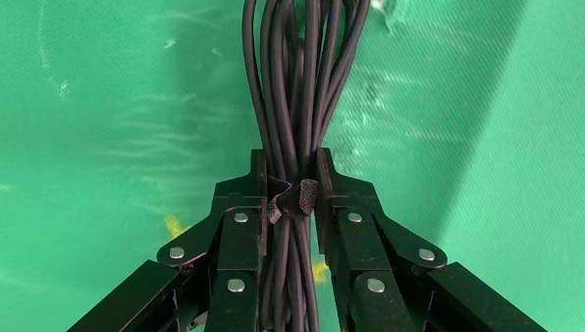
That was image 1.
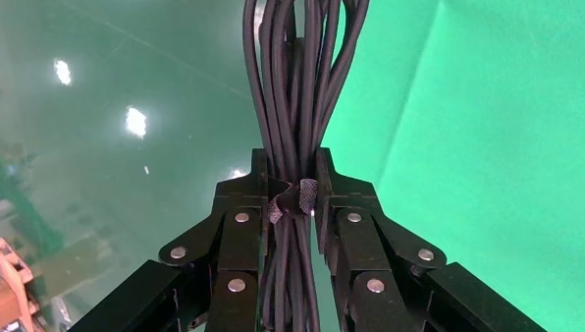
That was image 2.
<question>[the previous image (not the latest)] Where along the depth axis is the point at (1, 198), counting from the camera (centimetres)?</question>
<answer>18.7 cm.</answer>
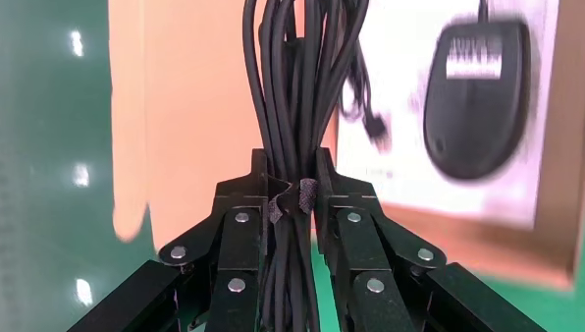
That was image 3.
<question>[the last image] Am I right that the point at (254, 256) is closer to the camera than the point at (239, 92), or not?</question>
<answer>Yes.</answer>
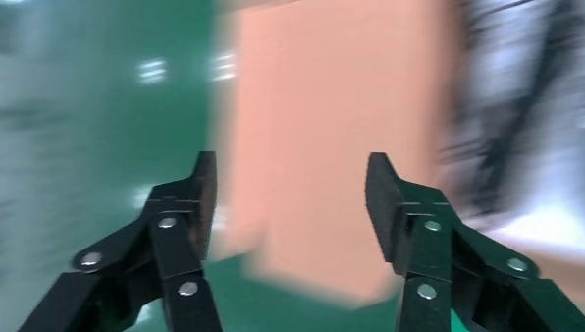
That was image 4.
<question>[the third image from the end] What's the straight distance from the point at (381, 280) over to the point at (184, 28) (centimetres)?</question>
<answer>53.0 cm.</answer>
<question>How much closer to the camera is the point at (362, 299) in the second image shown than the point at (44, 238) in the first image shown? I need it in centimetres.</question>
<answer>10.0 cm.</answer>
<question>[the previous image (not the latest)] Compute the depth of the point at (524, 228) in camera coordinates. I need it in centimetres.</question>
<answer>28.0 cm.</answer>
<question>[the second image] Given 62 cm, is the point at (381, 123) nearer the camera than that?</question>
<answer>Yes.</answer>
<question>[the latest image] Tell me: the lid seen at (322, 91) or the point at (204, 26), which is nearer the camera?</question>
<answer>The lid seen at (322, 91).</answer>
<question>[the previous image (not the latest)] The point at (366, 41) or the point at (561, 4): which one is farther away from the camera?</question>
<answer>The point at (366, 41).</answer>
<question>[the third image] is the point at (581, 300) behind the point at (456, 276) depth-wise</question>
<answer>Yes.</answer>
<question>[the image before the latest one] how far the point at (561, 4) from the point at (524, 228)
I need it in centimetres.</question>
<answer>13.6 cm.</answer>
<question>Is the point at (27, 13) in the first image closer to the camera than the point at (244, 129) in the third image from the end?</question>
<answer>Yes.</answer>
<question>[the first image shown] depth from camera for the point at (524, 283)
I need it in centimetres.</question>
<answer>20.6 cm.</answer>
